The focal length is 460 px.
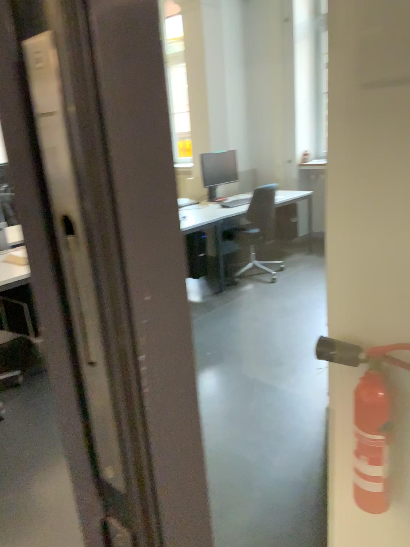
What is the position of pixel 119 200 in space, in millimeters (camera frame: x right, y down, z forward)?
(-53, -41, 284)

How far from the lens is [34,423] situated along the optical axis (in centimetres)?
259

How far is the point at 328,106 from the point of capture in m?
1.13

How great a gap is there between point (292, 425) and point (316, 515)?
1.93ft

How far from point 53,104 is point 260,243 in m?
2.25

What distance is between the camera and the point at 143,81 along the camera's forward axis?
0.28 metres

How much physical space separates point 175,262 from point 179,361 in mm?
77

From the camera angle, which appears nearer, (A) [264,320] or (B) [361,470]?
(B) [361,470]

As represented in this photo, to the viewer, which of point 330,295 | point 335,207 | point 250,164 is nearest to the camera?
point 335,207

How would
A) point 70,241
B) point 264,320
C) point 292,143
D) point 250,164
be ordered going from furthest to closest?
point 264,320 > point 250,164 > point 292,143 > point 70,241

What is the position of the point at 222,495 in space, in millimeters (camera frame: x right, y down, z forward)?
(80, 1006, 2016)

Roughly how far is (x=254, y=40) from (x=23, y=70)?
2.15 meters

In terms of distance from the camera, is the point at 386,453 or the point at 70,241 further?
the point at 386,453

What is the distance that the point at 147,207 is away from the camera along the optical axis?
30 cm

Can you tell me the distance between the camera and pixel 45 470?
2.19 metres

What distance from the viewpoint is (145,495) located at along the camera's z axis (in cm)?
36

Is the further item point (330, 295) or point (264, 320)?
point (264, 320)

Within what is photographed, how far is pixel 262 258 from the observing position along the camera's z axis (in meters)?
2.53

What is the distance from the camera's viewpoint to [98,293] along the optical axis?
0.31 metres

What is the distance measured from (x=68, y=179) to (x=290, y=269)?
2.23 meters

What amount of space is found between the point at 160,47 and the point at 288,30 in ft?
6.85

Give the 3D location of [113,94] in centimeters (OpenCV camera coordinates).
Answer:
(-5, -10, 27)

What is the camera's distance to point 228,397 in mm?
2715
